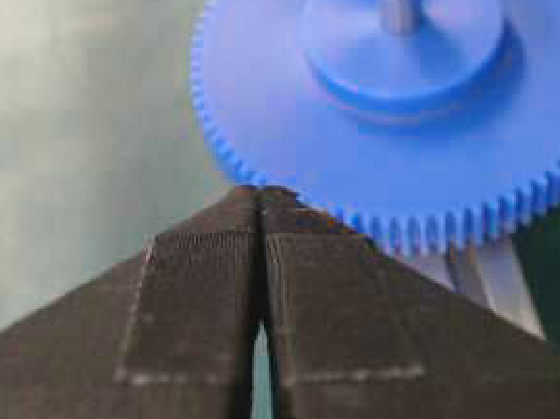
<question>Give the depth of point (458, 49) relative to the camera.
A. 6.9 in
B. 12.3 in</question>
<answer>B.</answer>
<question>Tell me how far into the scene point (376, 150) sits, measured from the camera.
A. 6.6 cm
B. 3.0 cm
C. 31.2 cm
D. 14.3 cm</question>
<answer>C.</answer>
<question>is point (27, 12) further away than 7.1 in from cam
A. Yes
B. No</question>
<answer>A.</answer>
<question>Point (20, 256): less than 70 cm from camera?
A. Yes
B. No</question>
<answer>A.</answer>
